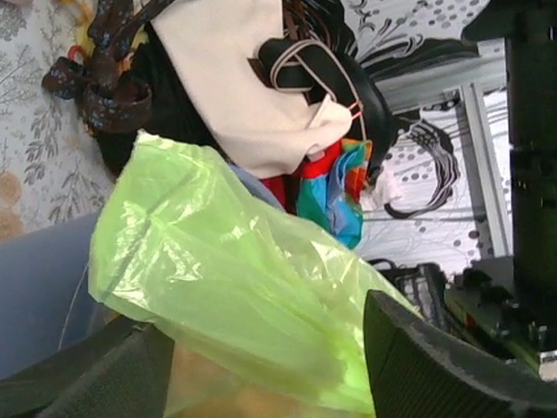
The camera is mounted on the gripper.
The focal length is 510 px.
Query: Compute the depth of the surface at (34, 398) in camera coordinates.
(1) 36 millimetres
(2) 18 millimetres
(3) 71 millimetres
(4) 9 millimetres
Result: 3
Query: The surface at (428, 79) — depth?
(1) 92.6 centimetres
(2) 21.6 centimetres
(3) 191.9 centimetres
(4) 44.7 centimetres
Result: 1
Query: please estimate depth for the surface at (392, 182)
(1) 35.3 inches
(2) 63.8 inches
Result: 1
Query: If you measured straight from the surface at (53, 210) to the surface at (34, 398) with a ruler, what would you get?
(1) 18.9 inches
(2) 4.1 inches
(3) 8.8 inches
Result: 1
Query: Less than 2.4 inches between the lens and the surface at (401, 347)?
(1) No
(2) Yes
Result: 1
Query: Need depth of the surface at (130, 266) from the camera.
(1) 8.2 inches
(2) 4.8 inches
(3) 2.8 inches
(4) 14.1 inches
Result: 2
